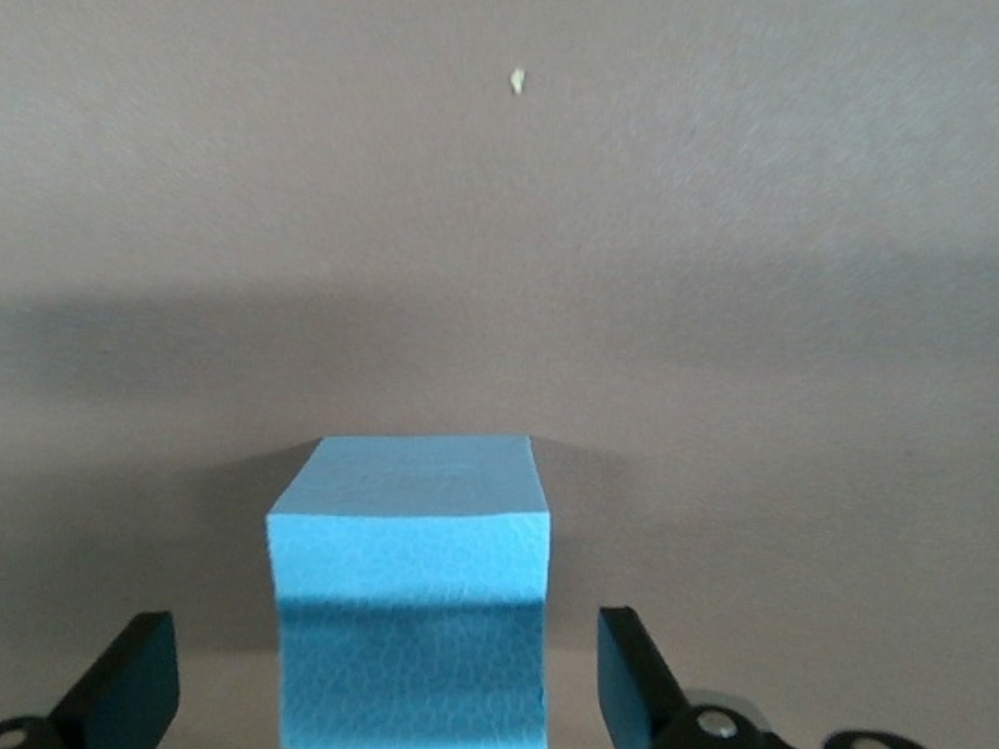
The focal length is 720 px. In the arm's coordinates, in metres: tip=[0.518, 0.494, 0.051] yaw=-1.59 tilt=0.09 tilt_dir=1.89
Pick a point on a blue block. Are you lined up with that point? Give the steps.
Blue block: pixel (409, 546)
Where the gripper would land: (388, 624)
Gap right in the picture ≈ 0.007 m
Gap up in the picture ≈ 0.027 m
Picture right, in the arm's axes = (cos(yaw), sin(yaw)) = (cos(-1.59), sin(-1.59)) = (-0.019, -1.000)
Picture up, in the arm's axes = (-sin(yaw), cos(yaw)) = (1.000, -0.019)
Move = gap right × picture right + gap up × picture up = 0.007 × (-0.019, -1.000) + 0.027 × (1.000, -0.019) = (0.027, -0.008) m
Goal = tip + move = (0.518, 0.494) + (0.027, -0.008) = (0.545, 0.486) m
Distance to move = √(0.027² + (-0.008)²) = 0.028 m
Lined up (within 0.02 m)? 0.028 ≥ 0.02, so no
